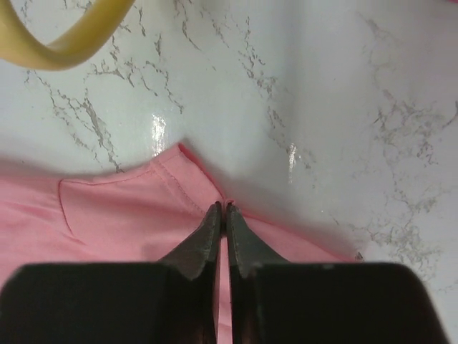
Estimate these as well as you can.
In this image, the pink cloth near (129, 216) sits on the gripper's left.
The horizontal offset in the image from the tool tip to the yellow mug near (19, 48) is 5 cm to the left.
